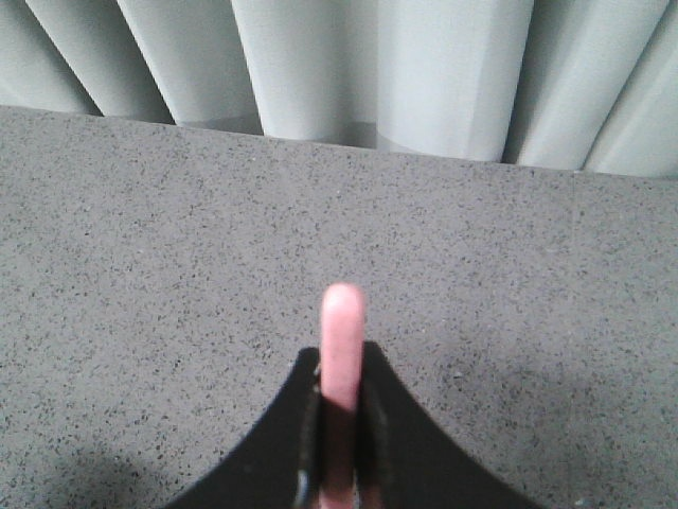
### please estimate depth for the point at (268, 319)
0.324 m

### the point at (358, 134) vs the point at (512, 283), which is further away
the point at (358, 134)

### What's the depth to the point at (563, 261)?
0.326 m

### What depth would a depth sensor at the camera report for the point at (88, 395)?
0.308 m

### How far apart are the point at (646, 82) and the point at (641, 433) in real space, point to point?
0.193 m

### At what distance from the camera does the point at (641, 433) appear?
0.268 m

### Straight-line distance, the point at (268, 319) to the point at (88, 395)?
0.112 m

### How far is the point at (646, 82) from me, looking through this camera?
0.302 m

